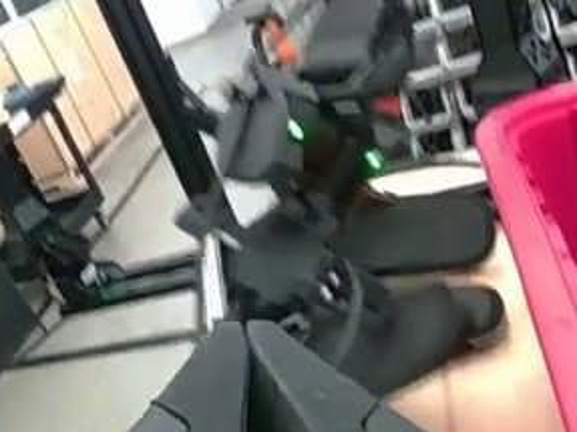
**How far is the spot at column 354, row 165 from where the picture was taken (m)?**
0.48

**Between the spot at column 455, row 79 and the spot at column 23, row 115, which is nearer the lens?**
spot at column 455, row 79

**closer to camera: the spot at column 435, row 43 or the spot at column 57, row 139?**
spot at column 435, row 43

**What's the depth to the spot at column 157, row 366 (m)?**
2.19

**How far away from the viewer does the spot at column 234, row 420 sit (m)?**
0.07

